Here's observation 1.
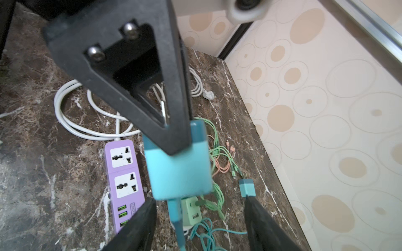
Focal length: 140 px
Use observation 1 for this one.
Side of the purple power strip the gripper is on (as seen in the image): right
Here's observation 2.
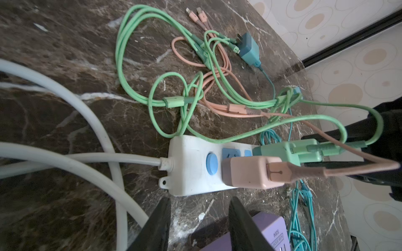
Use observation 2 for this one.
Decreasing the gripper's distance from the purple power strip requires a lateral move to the right.
